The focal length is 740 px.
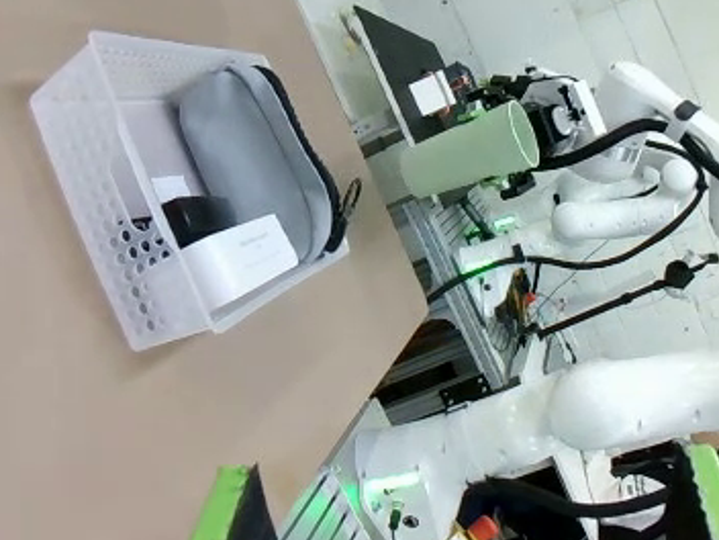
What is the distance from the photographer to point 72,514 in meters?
0.39

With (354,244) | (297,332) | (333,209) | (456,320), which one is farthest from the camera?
(456,320)

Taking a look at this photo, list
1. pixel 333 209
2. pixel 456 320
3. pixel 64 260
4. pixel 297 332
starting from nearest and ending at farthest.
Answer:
pixel 64 260, pixel 333 209, pixel 297 332, pixel 456 320

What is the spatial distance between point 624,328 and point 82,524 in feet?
10.78

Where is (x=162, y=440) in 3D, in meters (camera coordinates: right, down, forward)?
(-0.135, 0.116, 0.485)

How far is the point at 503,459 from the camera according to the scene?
0.94 m

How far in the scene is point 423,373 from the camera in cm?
234.5

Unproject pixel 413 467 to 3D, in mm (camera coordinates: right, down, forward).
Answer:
(70, 265, 970)

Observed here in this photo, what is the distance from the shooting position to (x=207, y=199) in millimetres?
635

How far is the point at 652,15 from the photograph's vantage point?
120.31 inches

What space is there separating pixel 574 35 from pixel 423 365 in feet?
5.88

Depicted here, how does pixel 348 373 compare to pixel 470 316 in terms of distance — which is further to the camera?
pixel 470 316

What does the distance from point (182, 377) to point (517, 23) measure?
121.89 inches

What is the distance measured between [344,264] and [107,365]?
0.47 metres

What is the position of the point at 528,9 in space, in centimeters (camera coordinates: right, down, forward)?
(77.0, -120.5, 321.9)

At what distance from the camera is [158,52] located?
54.0cm

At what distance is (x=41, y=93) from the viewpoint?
47.2cm

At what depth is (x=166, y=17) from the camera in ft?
2.33

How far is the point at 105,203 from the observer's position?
47.0cm

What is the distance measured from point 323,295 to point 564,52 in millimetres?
2786

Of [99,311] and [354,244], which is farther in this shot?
[354,244]

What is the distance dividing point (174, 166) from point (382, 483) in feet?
1.79

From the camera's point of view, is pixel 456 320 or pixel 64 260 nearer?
pixel 64 260
